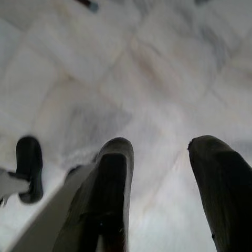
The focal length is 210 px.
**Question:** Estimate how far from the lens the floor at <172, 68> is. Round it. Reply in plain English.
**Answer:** Depth: 65 centimeters.

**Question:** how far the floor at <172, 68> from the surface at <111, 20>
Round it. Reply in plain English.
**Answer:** 23 centimeters

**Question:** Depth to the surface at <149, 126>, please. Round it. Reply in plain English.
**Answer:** Roughly 65 centimeters from the viewpoint.

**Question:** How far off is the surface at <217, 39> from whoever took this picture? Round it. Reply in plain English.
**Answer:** The surface at <217, 39> sits about 64 centimeters away.

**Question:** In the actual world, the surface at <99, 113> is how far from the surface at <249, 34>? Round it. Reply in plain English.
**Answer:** Roughly 52 centimeters.

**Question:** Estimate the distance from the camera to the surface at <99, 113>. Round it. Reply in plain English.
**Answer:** I'd say 65 centimeters.

